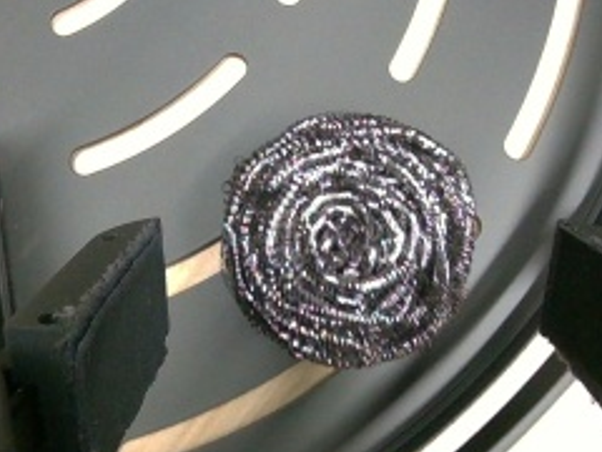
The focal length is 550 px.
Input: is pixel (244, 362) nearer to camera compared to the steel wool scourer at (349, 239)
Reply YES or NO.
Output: NO
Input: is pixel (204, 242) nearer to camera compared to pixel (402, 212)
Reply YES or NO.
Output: NO
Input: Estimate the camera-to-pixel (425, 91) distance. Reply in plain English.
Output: Somewhere near 16.0 cm.
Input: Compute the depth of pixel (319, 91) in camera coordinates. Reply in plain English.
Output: I'd estimate 15.9 cm.
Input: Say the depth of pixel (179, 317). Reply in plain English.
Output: I'd estimate 15.1 cm.
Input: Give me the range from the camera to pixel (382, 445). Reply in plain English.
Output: 14.9 cm.
